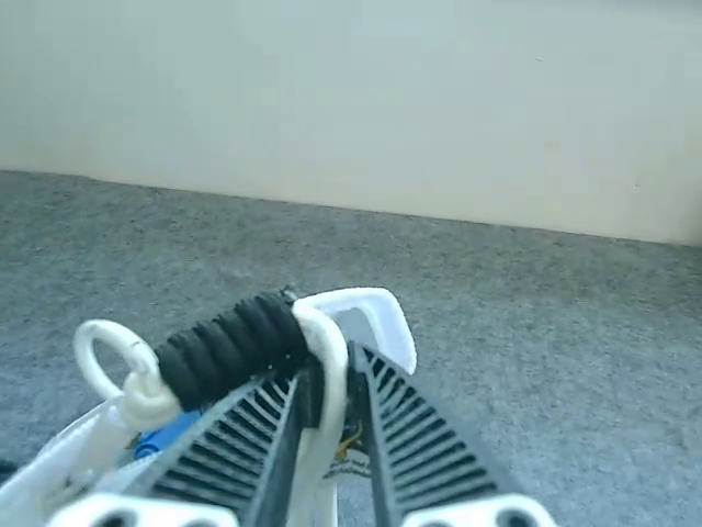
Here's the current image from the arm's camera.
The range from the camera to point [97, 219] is 46.8 centimetres.
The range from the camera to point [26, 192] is 49.7 centimetres.
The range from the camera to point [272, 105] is 46.5 centimetres.
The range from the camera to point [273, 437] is 9.7 centimetres.
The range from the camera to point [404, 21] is 40.9 centimetres.
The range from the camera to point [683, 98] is 41.5 centimetres.
